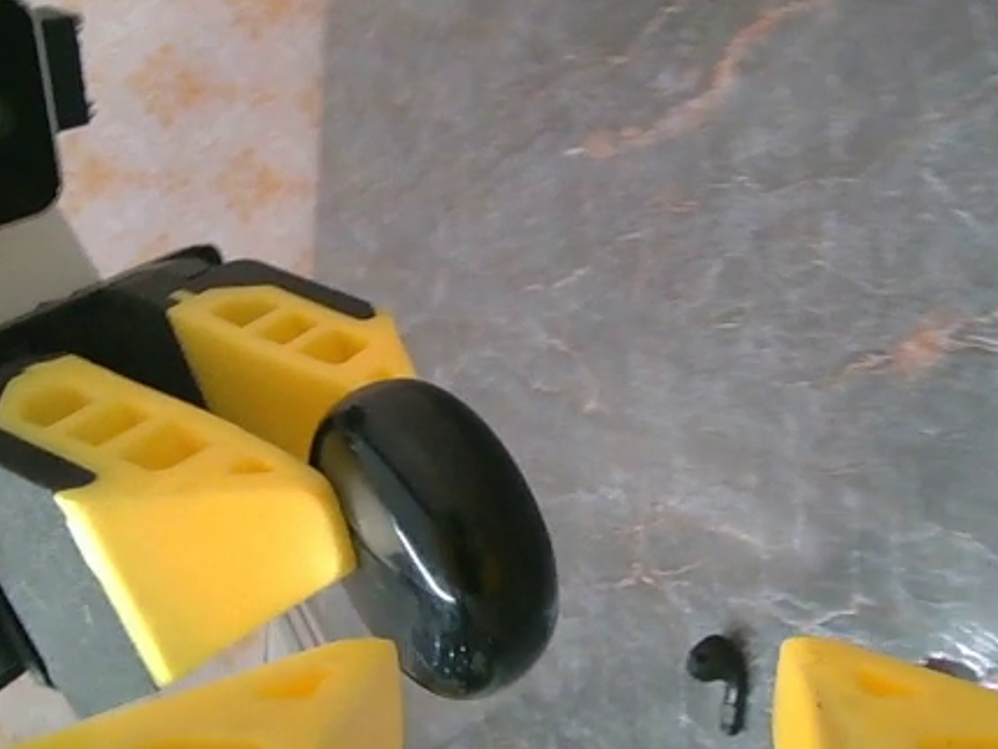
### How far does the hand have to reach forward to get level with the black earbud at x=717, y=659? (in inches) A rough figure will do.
6 in in the pointing direction.

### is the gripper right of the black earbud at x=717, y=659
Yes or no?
No

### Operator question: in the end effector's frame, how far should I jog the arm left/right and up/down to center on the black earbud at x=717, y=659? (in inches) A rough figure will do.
Move the gripper 2 in right and 6 in down.

